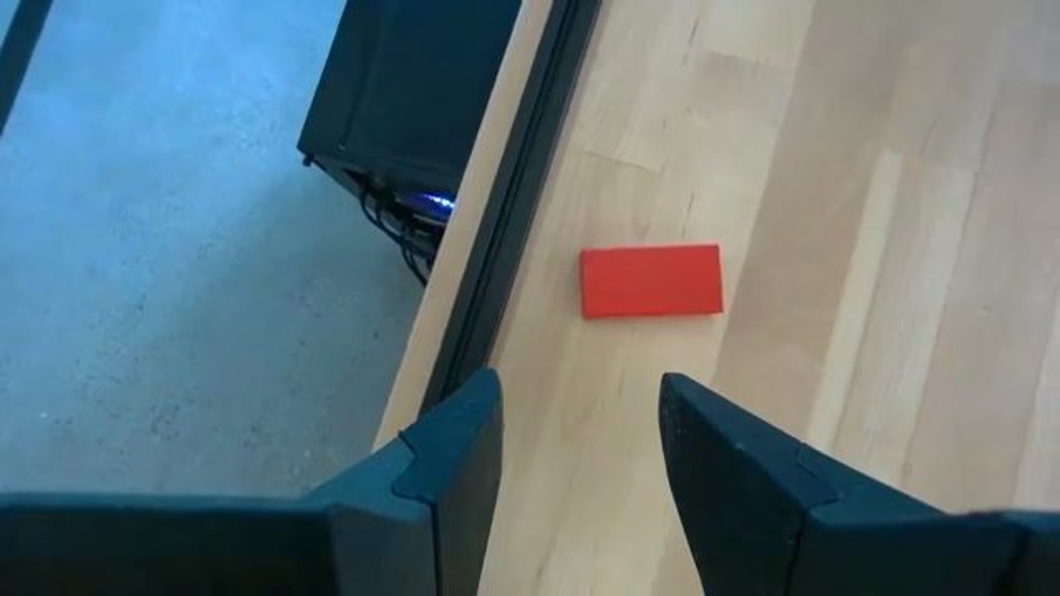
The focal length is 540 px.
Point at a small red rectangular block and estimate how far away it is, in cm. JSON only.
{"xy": [650, 280], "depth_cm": 23.4}
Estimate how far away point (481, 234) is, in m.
0.233
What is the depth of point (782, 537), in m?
0.062
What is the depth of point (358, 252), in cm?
108.9
